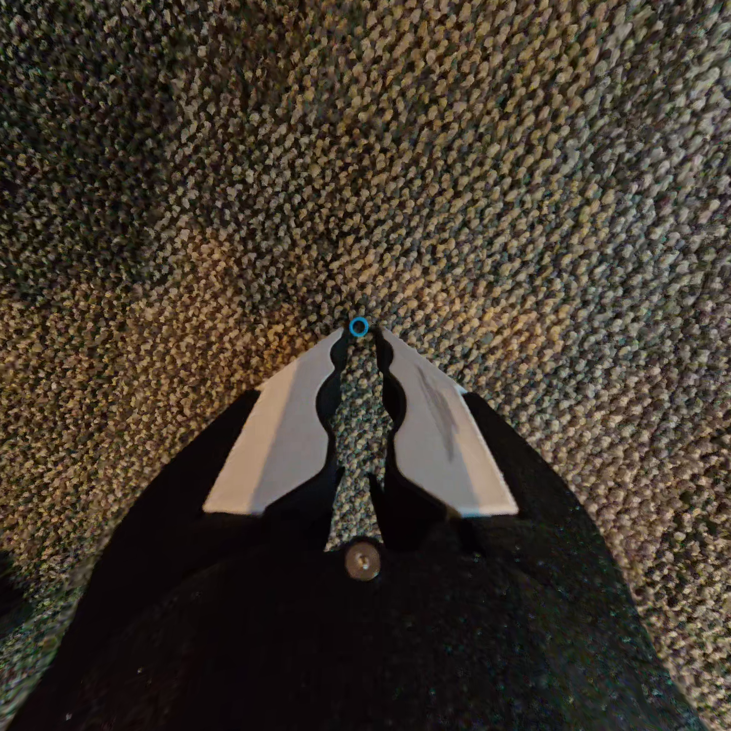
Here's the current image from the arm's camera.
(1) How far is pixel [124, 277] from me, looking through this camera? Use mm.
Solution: 163
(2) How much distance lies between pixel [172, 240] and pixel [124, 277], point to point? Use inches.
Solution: 1.4
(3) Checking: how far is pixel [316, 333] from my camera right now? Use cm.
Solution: 15.4
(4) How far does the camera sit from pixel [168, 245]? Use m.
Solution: 0.157
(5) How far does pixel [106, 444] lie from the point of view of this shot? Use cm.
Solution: 17.5
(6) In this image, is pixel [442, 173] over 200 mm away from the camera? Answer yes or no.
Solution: no
